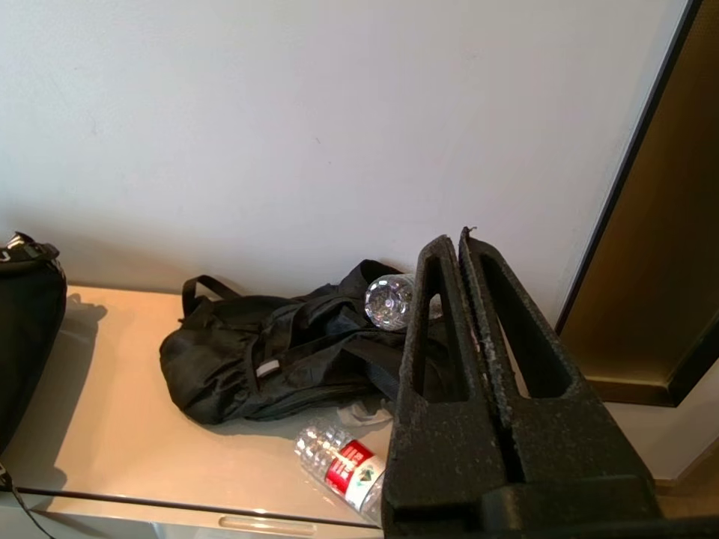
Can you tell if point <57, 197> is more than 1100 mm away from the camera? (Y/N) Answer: N
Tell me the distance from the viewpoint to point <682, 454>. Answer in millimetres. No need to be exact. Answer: 1144
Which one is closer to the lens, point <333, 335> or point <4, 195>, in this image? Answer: point <333, 335>
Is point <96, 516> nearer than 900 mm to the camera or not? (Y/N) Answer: Y
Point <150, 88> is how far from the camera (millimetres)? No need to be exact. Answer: 602
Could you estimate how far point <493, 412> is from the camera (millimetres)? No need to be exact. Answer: 80
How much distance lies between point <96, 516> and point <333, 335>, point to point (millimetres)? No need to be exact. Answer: 372
